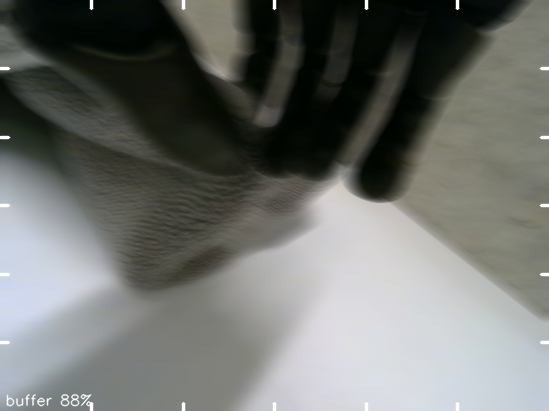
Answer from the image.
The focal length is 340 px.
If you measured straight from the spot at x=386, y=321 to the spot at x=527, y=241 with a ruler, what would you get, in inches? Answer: 17.6 in.
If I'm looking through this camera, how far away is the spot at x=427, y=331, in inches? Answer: 12.5 in.
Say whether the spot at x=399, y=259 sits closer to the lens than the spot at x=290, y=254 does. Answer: Nope.
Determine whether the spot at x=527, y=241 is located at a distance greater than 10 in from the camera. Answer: Yep.
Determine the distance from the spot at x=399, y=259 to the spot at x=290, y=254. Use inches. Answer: 7.6 in.
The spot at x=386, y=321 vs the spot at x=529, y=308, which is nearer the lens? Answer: The spot at x=386, y=321.
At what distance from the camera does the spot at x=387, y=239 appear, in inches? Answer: 18.0 in.
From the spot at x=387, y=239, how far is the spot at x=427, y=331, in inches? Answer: 6.2 in.
